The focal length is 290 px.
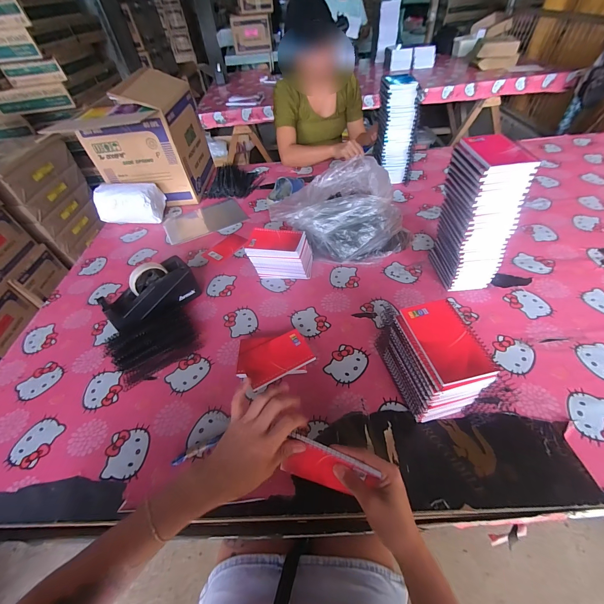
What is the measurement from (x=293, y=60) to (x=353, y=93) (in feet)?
0.904

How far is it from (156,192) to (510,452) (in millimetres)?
1164

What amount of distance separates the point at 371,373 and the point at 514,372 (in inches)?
10.35

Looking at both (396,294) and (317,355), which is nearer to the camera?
(317,355)

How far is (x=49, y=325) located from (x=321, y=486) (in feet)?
2.456

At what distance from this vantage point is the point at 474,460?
1.454 ft

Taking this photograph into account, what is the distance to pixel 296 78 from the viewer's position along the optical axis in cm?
117.6

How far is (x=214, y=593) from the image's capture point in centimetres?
49.1

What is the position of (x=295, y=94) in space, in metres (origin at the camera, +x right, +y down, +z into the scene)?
(-0.028, -0.840, 1.155)

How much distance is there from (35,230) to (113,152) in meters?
1.558

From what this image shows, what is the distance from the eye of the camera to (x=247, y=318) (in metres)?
0.671

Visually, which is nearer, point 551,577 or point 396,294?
point 396,294

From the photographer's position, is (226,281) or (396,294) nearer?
(396,294)

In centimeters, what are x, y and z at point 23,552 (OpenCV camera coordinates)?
(-116.1, 104.3, 119.0)

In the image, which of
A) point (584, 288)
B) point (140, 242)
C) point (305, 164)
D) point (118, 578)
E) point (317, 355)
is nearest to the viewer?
point (118, 578)

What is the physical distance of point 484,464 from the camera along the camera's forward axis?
43.9 cm

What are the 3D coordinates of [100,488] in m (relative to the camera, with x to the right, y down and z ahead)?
(-0.323, 0.299, 0.456)

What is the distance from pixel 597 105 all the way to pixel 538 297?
2135mm

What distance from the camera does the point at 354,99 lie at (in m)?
1.242

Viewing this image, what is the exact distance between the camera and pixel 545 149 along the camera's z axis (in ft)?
3.784

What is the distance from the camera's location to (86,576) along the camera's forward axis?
11.94 inches

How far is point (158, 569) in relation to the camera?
1.062 metres

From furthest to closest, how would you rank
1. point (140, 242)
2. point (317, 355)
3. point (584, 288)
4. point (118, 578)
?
point (140, 242)
point (584, 288)
point (317, 355)
point (118, 578)
